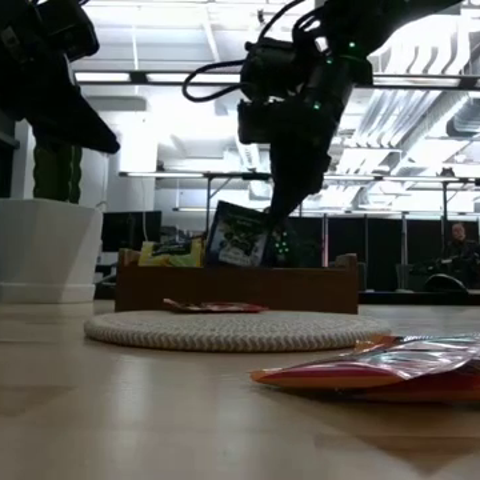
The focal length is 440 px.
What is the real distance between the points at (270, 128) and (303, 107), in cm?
4.1
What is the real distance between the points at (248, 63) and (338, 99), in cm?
12.0
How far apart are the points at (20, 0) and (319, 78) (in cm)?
29.2
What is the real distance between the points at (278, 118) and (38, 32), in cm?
21.5
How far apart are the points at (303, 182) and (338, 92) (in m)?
0.111
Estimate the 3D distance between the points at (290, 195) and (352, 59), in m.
0.175
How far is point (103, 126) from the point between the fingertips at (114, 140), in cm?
1.7
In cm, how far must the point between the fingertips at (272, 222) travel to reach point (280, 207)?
1.9
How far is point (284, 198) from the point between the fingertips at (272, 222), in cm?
3.0
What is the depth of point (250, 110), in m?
0.464
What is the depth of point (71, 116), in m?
0.365
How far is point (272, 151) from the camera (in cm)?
46.2
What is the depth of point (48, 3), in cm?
37.9
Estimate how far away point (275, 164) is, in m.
0.471
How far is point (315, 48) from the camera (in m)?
0.511
